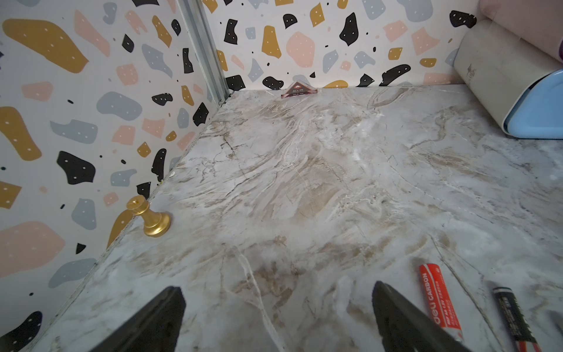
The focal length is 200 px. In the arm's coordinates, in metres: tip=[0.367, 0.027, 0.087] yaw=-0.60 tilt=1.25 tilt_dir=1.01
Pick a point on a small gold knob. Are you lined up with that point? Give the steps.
Small gold knob: pixel (150, 216)
Spot straight below the gripper: (291, 331)
Error right in the picture ≈ -0.149 m
Error up in the picture ≈ 0.098 m
Picture right, in the arm's axes = (cos(yaw), sin(yaw)) = (cos(-0.60), sin(-0.60)) = (0.825, -0.565)
Picture up, in the arm's axes = (-sin(yaw), cos(yaw)) = (0.565, 0.825)
Move = error right × picture right + error up × picture up = -0.149 × (0.825, -0.565) + 0.098 × (0.565, 0.825) = (-0.068, 0.165) m
New position = tip + move = (0.367, 0.027) + (-0.068, 0.165) = (0.299, 0.192) m
Distance to move = √((-0.068)² + 0.165²) = 0.178 m
Lined up (within 0.02 m)? 0.178 ≥ 0.02, so no
